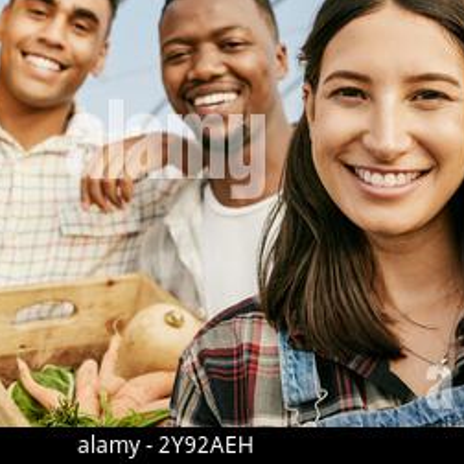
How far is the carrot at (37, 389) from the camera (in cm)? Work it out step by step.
Endpoints: (16, 360), (61, 402)
Physical size ≈ 8.7 cm
Size in pixels = √((61 - 16)² + (402 - 360)²) = 62 px
Focal length ≈ 850 px
Distance from the camera = focal length · physical size / size in pixels = 850 · 8.7 / 62 = 119.3 cm
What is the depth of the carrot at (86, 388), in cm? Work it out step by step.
Endpoints: (88, 359), (89, 416)
Physical size ≈ 8.3 cm
Size in pixels = √((89 - 88)² + (416 - 359)²) = 57 px
Distance from the camera = focal length · physical size / size in pixels = 850 · 8.3 / 57 = 123.8 cm
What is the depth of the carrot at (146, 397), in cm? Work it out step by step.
Endpoints: (107, 403), (172, 390)
Physical size ≈ 9.5 cm
Size in pixels = √((172 - 107)² + (403 - 390)²) = 66 px
Distance from the camera = focal length · physical size / size in pixels = 850 · 9.5 / 66 = 122.3 cm
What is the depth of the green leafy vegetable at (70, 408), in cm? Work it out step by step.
Endpoints: (16, 406), (168, 408)
Physical size ≈ 21.2 cm
Size in pixels = √((168 - 16)² + (408 - 406)²) = 152 px
Distance from the camera = focal length · physical size / size in pixels = 850 · 21.2 / 152 = 118.6 cm
